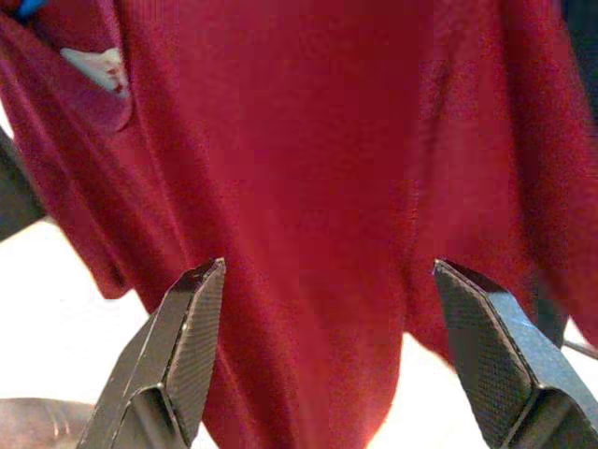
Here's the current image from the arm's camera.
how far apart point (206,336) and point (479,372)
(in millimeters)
~63 millimeters
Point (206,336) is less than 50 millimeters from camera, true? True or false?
False
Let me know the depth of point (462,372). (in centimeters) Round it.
~9 centimeters
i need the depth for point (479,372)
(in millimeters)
~84 millimeters
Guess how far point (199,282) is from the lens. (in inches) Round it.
~4 inches
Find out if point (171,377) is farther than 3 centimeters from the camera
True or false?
True
